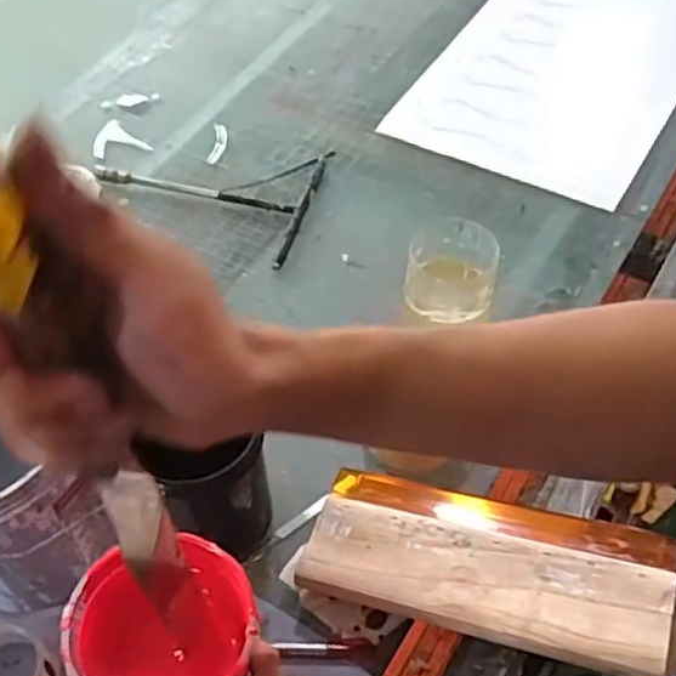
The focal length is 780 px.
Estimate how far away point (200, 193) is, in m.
0.98
